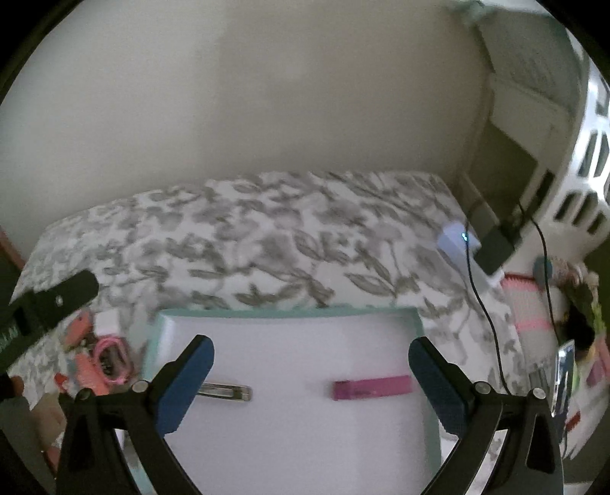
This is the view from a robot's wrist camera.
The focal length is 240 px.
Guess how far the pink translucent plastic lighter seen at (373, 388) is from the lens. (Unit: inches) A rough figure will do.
roughly 8 inches
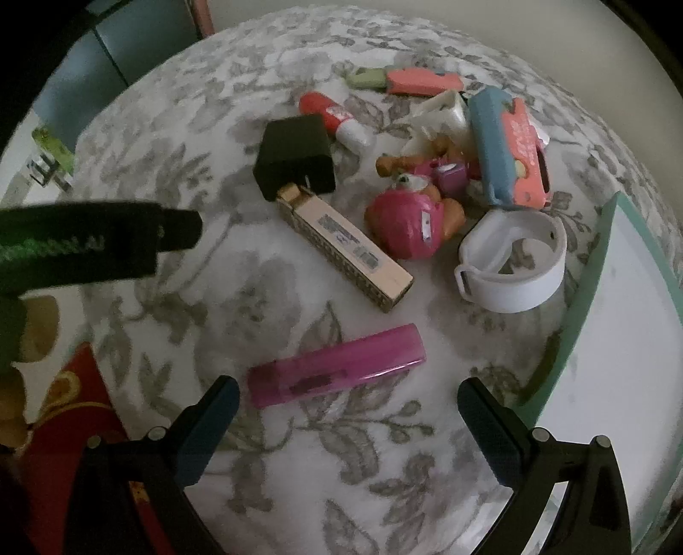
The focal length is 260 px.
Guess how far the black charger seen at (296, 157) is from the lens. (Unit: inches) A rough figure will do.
roughly 5 inches
